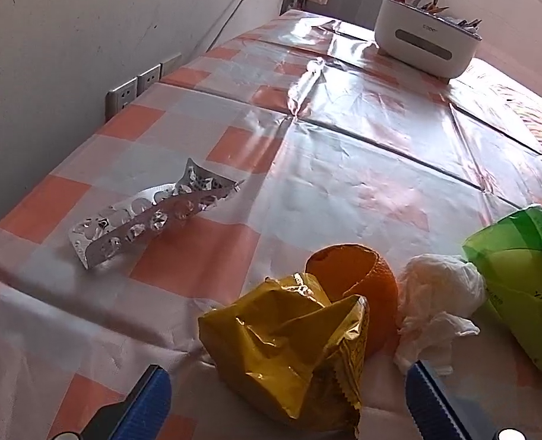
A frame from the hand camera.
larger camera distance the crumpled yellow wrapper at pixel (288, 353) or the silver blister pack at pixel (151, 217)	silver blister pack
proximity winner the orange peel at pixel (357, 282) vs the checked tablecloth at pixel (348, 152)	orange peel
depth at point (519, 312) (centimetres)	17.3
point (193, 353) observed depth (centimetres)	14.4
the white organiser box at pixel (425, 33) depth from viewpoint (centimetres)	56.7
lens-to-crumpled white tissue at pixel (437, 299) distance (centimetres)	15.9
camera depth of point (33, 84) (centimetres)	35.9
